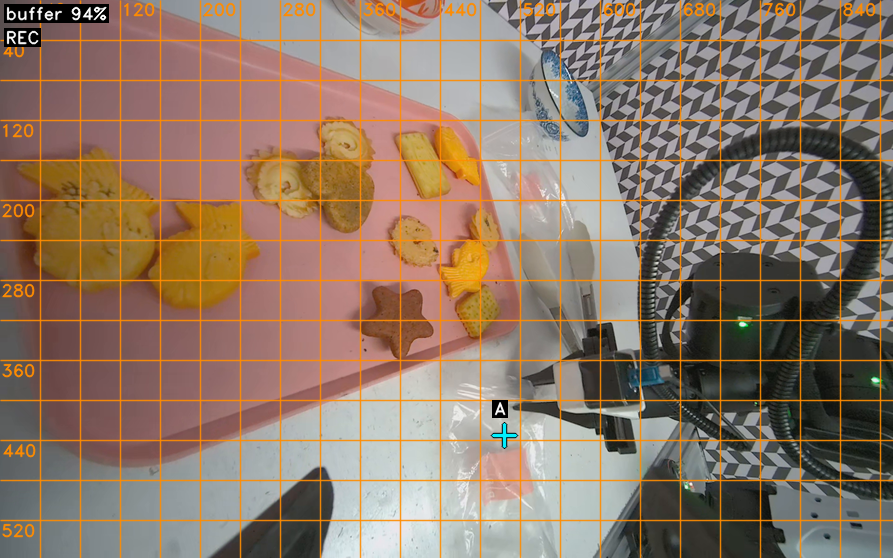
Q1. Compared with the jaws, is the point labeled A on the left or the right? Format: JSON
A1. {"answer": "right"}

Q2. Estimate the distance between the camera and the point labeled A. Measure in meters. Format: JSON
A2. {"answer_m": 0.308}

